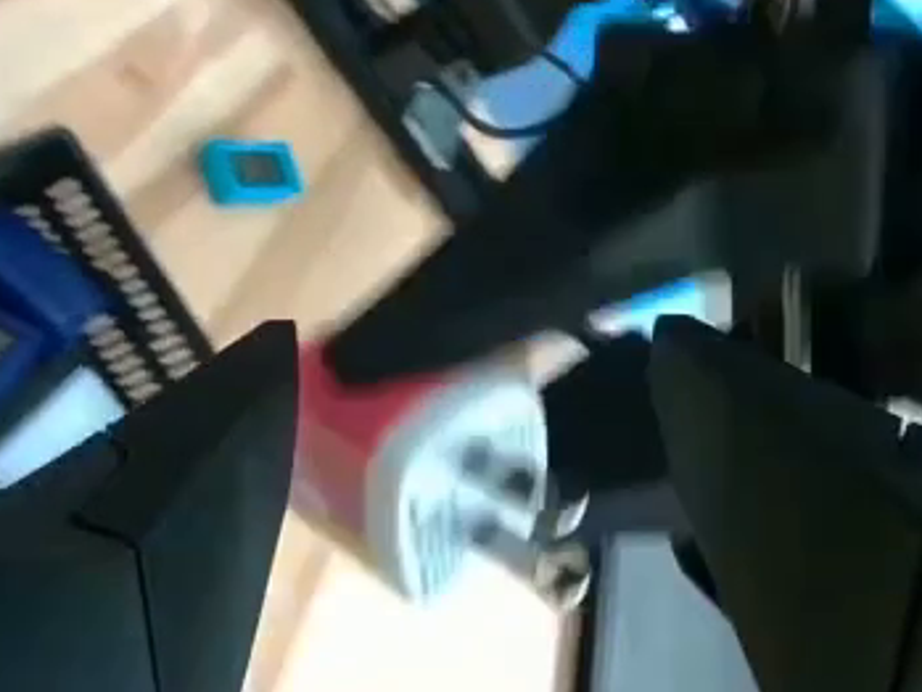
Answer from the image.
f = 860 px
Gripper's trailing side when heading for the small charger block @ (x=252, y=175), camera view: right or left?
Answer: right
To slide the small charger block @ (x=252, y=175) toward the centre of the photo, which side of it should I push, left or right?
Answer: left
